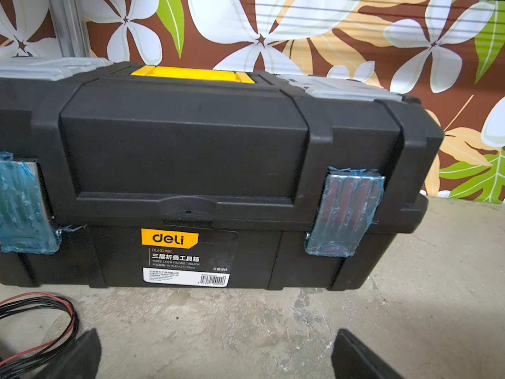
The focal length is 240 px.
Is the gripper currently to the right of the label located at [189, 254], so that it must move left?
yes

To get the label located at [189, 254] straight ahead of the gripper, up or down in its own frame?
down

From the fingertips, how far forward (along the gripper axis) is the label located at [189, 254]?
11.6 centimeters

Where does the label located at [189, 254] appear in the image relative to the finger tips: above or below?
above

